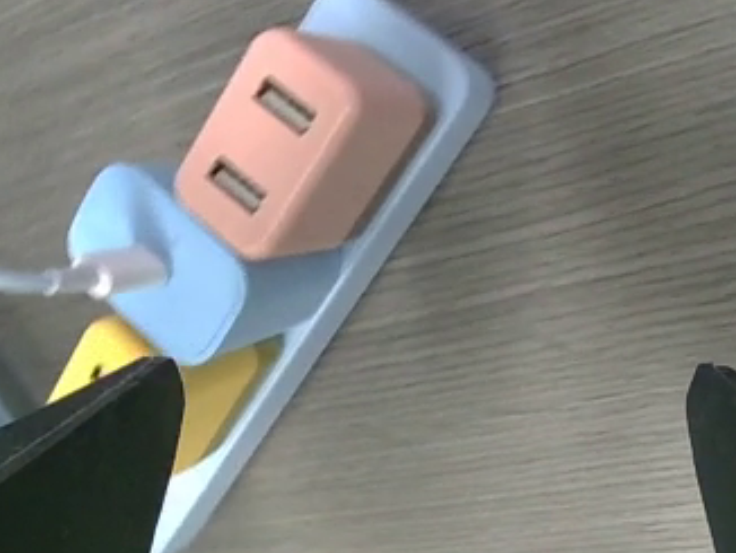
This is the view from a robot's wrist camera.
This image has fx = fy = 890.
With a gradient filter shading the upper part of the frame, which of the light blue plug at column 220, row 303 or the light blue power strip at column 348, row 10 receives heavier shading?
the light blue power strip

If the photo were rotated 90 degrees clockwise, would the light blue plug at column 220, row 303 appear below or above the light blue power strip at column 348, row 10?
above

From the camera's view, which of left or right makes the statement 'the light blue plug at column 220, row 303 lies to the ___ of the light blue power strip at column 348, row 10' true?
left

